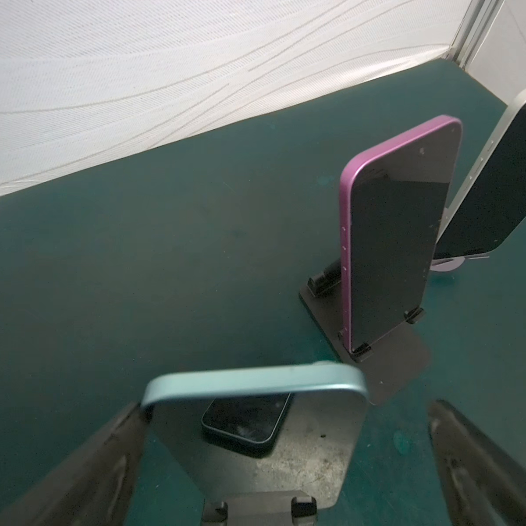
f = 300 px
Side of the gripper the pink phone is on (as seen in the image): right
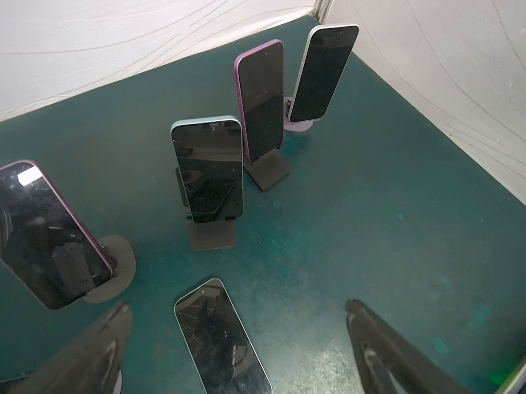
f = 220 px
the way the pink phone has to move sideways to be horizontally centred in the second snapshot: right.
